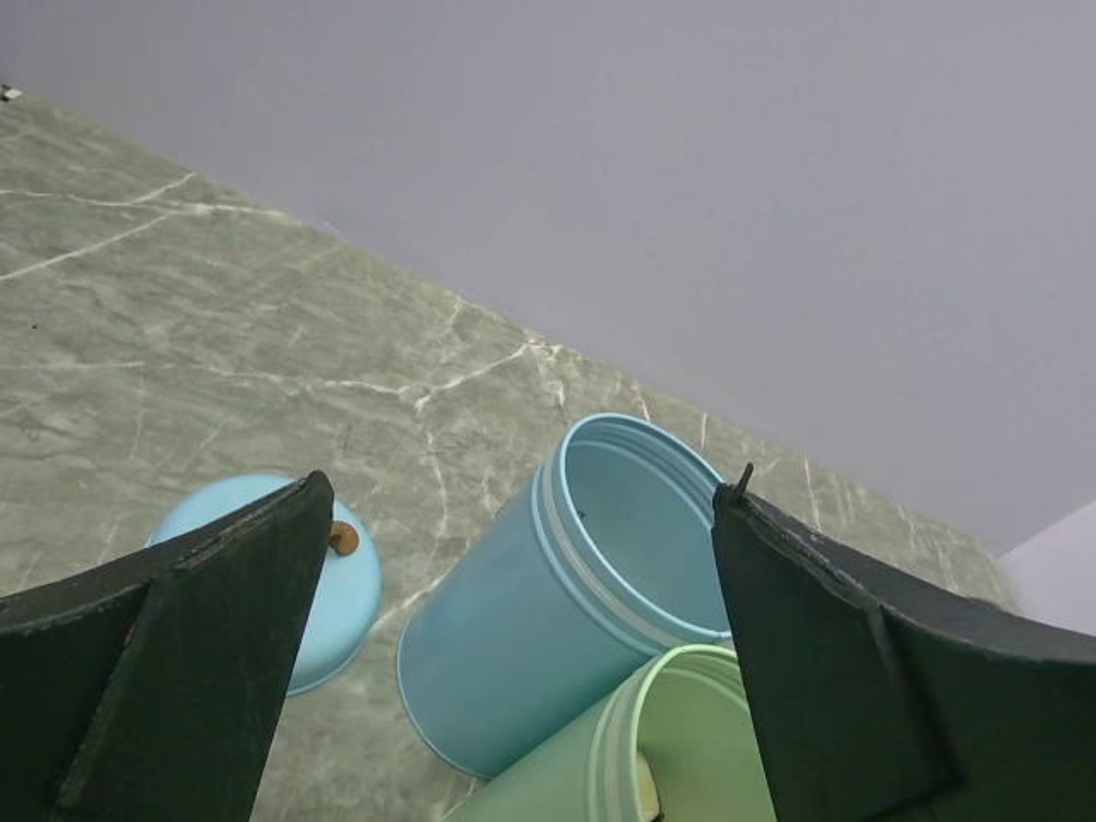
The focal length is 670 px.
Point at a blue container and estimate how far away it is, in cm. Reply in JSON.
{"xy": [588, 577], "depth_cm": 23.9}
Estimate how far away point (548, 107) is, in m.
0.50
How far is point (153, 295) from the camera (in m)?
0.41
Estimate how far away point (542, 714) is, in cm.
28.0
